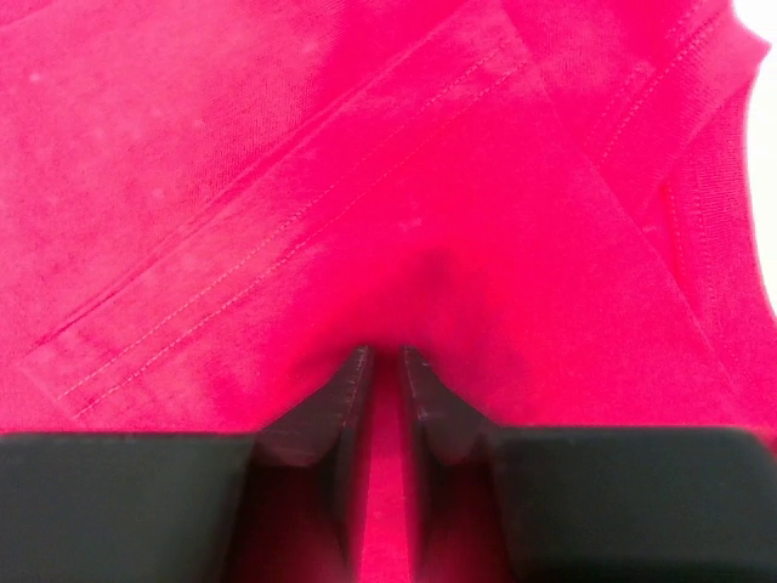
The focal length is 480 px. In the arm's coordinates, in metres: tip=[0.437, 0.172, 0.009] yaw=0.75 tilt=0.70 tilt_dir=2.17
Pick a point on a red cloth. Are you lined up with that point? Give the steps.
Red cloth: at (251, 188)
Where the gripper would land if it went straight down: (384, 356)
Offset right in the picture ≈ -0.037 m
Offset up in the picture ≈ 0.051 m
Picture right, in the arm's axes = (cos(yaw), sin(yaw)) = (cos(0.75), sin(0.75)) = (0.732, 0.682)
Picture up, in the arm's axes = (-sin(yaw), cos(yaw)) = (-0.682, 0.732)
Move = offset right × picture right + offset up × picture up = -0.037 × (0.732, 0.682) + 0.051 × (-0.682, 0.732) = (-0.062, 0.012) m
Target = tip + move = (0.437, 0.172) + (-0.062, 0.012) = (0.375, 0.184) m
Length of the move = √((-0.062)² + 0.012²) = 0.063 m
Lined up (within 0.02 m)? 0.063 ≥ 0.02, so no
